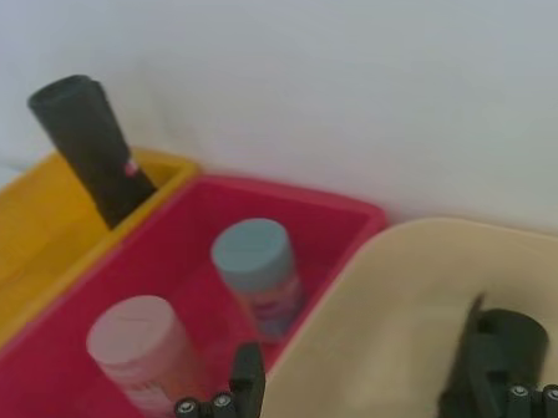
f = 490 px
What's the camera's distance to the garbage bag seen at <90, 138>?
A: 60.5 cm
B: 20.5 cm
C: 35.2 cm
C
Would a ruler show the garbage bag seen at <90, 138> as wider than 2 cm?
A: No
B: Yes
B
